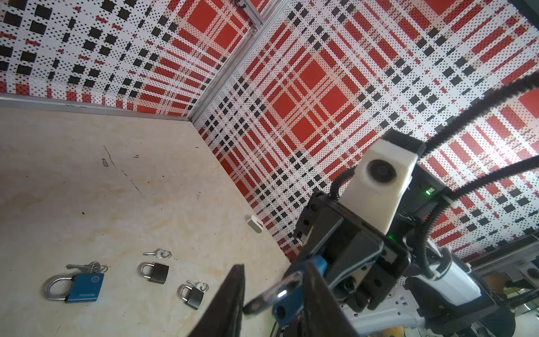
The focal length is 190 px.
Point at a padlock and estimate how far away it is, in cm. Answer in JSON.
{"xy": [85, 289], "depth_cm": 29.0}
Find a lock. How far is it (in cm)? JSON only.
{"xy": [195, 295], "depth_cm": 40.2}
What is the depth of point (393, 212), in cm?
16.5
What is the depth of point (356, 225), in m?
0.170
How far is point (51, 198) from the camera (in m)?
0.334
